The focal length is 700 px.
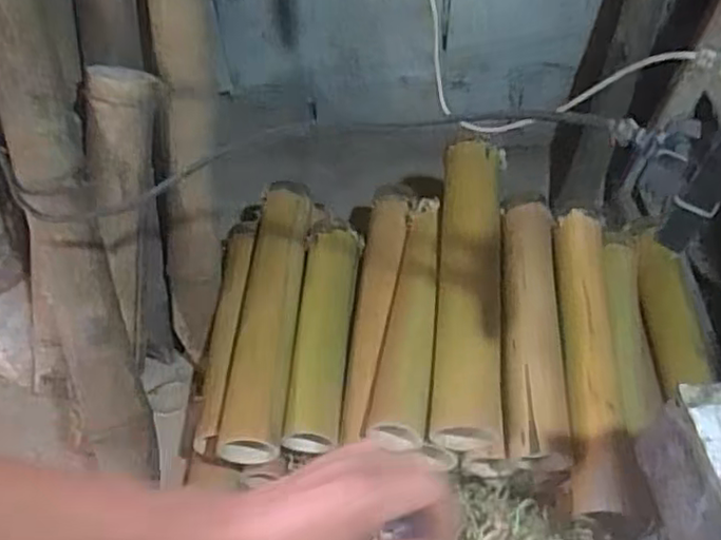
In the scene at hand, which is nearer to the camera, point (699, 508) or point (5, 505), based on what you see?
point (5, 505)

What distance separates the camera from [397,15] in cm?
117.2

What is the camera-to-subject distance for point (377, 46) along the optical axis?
1219 mm

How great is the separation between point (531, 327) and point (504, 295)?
51 mm

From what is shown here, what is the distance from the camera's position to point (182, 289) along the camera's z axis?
99.1cm

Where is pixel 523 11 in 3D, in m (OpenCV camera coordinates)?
(0.276, -0.440, 1.181)

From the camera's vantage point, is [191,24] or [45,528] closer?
[45,528]

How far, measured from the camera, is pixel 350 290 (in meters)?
1.00

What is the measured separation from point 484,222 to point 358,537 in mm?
597

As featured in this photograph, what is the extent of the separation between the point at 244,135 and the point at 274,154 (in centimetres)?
6.5

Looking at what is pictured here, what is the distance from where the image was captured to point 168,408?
104.8cm

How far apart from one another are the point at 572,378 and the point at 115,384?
550mm

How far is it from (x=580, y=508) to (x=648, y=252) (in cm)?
42.3

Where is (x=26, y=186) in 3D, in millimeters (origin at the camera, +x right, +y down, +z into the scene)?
(-371, -94, 800)

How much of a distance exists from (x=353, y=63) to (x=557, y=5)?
0.36 m

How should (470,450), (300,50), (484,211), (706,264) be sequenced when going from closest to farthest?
(470,450), (484,211), (706,264), (300,50)

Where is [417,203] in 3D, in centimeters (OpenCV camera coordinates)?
(8.3, -9.7, 101.6)

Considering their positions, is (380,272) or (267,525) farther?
(380,272)

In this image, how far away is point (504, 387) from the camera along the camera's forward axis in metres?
0.81

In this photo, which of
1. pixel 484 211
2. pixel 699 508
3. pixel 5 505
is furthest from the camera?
pixel 484 211

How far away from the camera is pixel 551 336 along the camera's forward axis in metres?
0.86

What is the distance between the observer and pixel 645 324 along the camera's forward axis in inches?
38.32

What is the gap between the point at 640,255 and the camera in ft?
3.27
